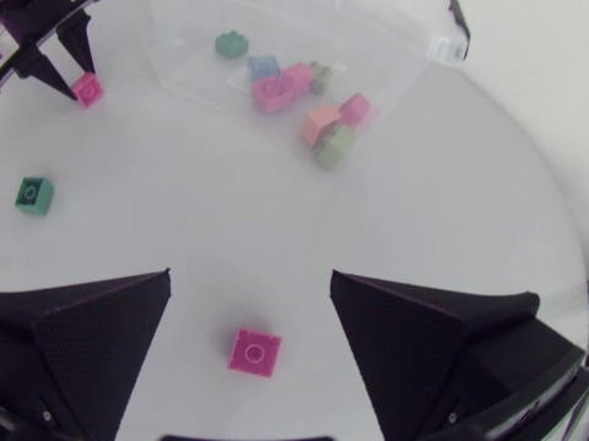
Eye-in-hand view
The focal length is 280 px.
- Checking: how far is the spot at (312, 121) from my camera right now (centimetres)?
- 22.2 cm
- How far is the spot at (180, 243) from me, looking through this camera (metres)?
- 0.213 m
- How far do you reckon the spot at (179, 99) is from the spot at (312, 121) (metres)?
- 0.155 m
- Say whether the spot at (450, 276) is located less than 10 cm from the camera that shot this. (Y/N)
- N
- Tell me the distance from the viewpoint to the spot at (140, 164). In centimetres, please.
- 22.8 cm
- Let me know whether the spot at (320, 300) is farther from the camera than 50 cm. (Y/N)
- N
